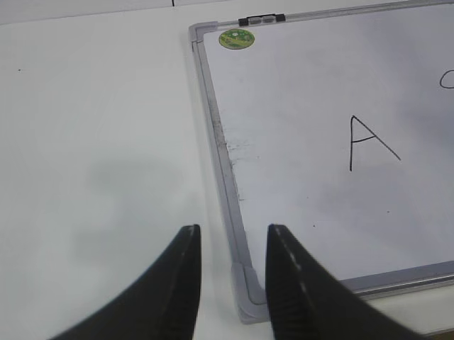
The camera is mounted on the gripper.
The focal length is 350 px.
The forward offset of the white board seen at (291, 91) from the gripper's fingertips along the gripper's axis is 37 cm.
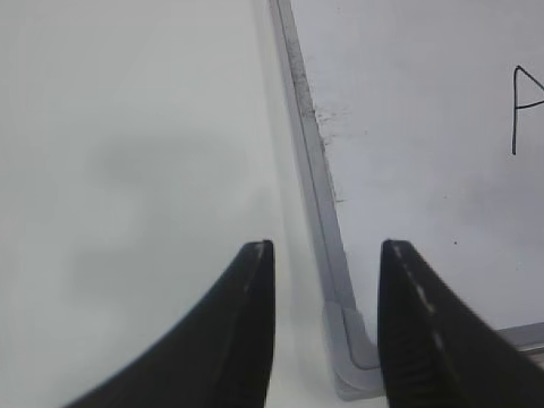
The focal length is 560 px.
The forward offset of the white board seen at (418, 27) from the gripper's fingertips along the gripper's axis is 37 cm.
